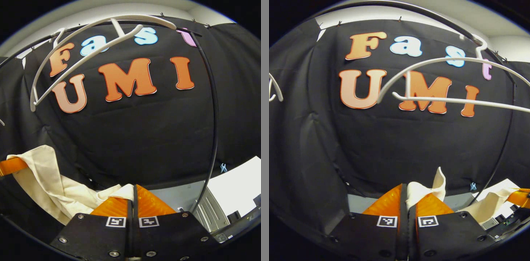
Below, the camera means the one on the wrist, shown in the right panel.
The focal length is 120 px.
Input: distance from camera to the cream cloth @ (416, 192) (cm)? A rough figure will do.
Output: about 11 centimetres
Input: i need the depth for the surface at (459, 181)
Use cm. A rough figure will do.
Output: about 97 centimetres
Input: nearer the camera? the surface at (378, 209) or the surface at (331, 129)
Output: the surface at (378, 209)
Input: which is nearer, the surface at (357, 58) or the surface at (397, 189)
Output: the surface at (397, 189)
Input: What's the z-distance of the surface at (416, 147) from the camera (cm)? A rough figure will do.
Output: about 83 centimetres
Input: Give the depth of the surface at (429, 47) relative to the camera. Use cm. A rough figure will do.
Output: about 60 centimetres
